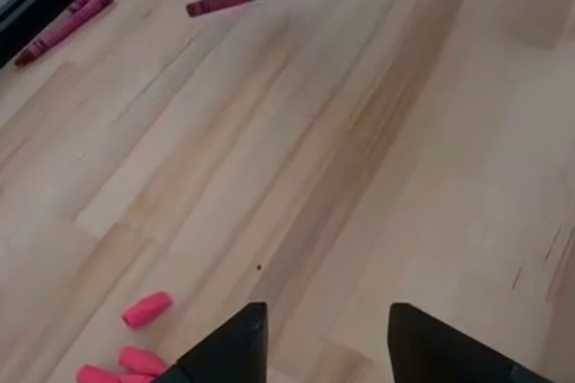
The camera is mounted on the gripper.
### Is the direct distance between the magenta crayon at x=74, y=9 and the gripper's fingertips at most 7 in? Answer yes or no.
no

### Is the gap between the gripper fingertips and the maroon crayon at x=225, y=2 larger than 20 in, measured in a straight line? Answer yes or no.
no

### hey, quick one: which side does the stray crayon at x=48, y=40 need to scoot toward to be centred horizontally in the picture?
right

